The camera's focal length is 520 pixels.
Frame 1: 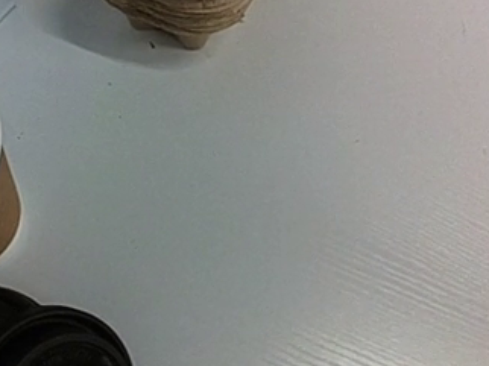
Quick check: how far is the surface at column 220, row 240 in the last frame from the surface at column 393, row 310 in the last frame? 11.1 centimeters.
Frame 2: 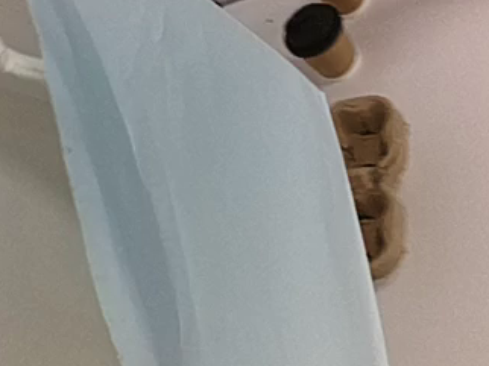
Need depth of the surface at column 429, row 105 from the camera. 63.8 centimeters.
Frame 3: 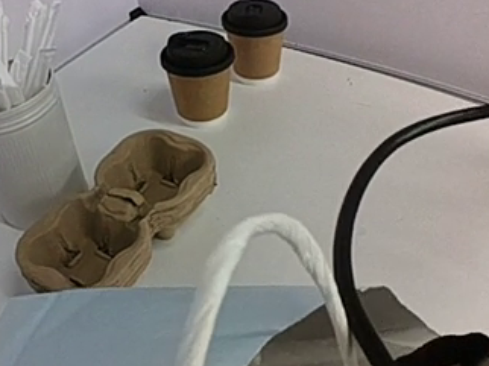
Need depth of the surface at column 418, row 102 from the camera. 68.3 centimeters.
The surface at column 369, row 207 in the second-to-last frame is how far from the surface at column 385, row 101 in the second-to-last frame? 12.4 centimeters.
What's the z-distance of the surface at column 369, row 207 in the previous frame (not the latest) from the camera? 58.2 centimeters.
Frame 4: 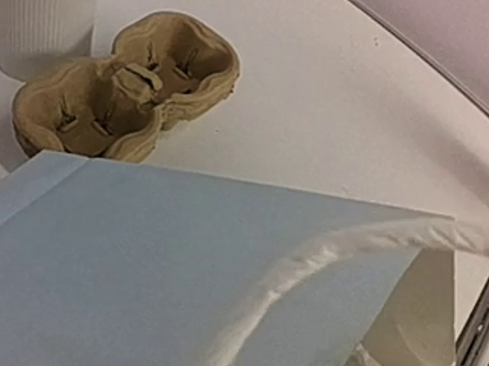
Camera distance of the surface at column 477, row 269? 51.7 centimeters.
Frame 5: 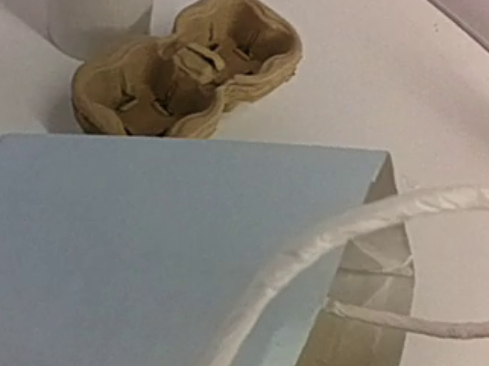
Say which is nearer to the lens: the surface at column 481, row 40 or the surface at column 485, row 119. The surface at column 485, row 119.
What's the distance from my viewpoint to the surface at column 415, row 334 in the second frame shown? 53.5 centimeters.
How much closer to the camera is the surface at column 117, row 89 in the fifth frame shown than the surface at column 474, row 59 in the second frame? 21.4 centimeters.
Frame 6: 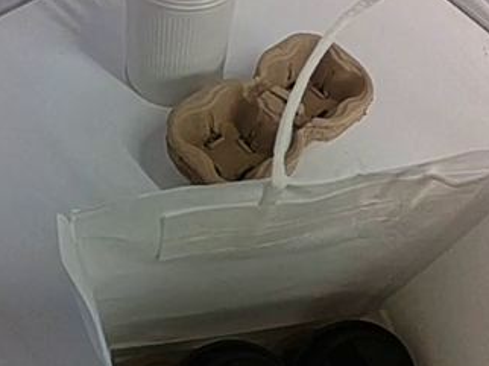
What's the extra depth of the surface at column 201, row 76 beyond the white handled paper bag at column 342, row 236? 25.1 centimeters.
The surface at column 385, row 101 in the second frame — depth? 58.7 centimeters.
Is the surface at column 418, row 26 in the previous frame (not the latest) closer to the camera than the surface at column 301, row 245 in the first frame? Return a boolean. False
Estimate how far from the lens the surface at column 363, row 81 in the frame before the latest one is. 55.2 centimeters.
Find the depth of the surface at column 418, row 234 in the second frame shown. 58.2 centimeters.
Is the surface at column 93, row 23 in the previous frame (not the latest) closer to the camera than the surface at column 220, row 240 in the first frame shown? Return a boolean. False
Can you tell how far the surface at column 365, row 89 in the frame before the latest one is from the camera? 54.7 centimeters.
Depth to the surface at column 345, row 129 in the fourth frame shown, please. 56.3 centimeters.
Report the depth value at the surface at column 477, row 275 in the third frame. 46.9 centimeters.
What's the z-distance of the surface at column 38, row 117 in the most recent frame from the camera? 48.6 centimeters.
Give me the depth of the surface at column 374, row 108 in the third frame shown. 67.3 centimeters.
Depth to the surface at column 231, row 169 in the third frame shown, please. 58.6 centimeters.
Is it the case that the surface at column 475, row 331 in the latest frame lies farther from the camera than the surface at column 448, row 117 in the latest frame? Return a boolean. False
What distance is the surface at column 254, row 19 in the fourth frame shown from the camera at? 62.8 centimeters.
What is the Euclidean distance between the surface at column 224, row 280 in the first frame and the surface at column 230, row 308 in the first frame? 1.7 centimeters.
